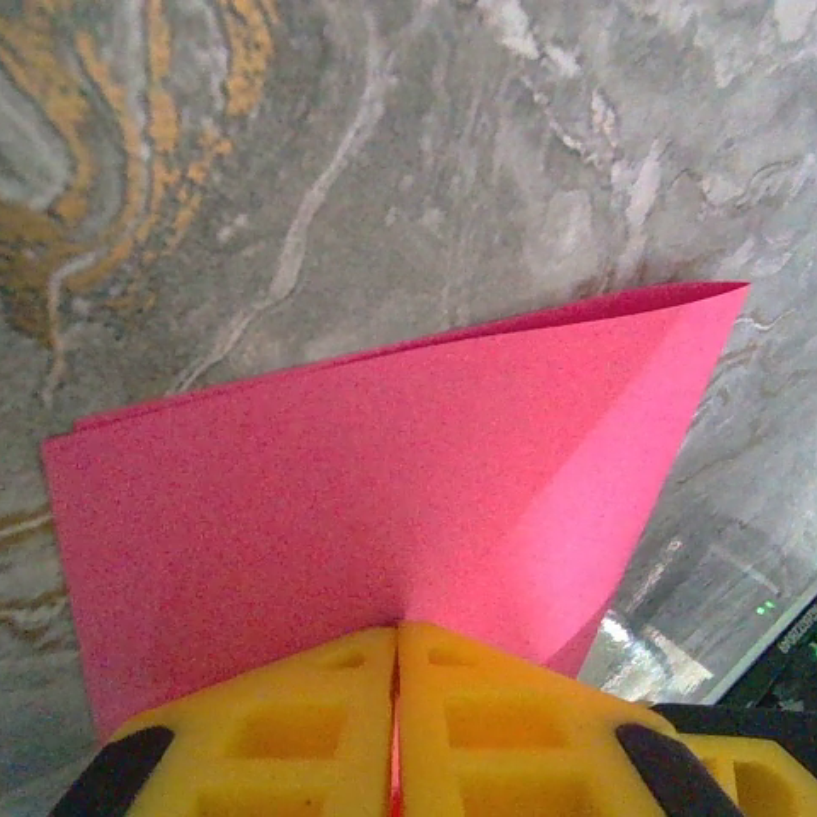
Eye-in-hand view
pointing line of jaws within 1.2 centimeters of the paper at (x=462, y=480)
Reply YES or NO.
NO

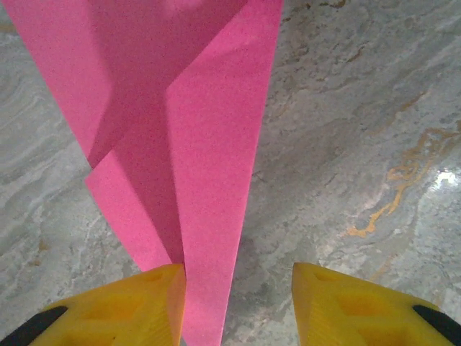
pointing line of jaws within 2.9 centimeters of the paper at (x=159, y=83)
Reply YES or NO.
NO

